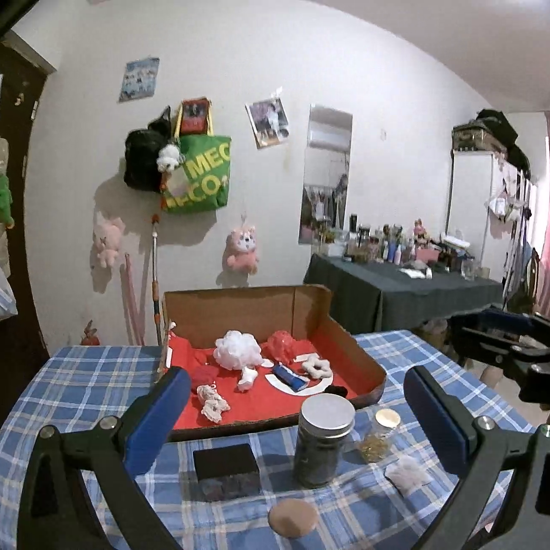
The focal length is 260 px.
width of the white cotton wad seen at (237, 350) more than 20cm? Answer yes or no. no
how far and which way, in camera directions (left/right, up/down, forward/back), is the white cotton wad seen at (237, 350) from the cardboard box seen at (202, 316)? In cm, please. 9.1cm right / 5.5cm down / 6.6cm back
